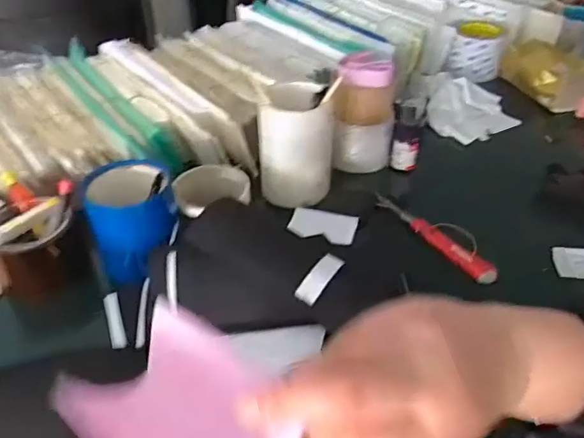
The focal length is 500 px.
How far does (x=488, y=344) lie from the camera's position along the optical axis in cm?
25.5

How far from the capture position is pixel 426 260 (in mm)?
637

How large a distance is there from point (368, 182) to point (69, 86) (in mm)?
445

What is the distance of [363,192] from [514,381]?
0.461 m

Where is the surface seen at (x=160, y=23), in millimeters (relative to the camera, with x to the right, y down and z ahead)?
(-495, -737, 1873)

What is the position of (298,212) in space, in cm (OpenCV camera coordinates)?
(0.8, -0.8, 60.7)

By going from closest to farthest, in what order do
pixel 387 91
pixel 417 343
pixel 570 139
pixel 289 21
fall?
pixel 417 343 < pixel 387 91 < pixel 570 139 < pixel 289 21

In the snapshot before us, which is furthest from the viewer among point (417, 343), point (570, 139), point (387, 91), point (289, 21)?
point (289, 21)

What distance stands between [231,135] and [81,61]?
0.311 meters

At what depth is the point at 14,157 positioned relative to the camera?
58.4cm

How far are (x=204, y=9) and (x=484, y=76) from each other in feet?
4.607

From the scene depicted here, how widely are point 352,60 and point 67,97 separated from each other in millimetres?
392

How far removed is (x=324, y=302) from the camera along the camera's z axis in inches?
18.61

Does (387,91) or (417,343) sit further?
(387,91)

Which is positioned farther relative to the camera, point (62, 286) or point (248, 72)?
point (248, 72)

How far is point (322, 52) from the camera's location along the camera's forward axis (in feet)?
2.636

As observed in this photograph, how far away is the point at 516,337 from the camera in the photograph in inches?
10.57

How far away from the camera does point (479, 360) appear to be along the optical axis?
244 mm

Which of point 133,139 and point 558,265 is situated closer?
point 558,265

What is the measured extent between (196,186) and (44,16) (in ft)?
3.448

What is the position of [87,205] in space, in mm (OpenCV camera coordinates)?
(-210, -13, 511)

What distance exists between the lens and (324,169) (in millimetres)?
601

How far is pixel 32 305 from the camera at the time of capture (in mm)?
543
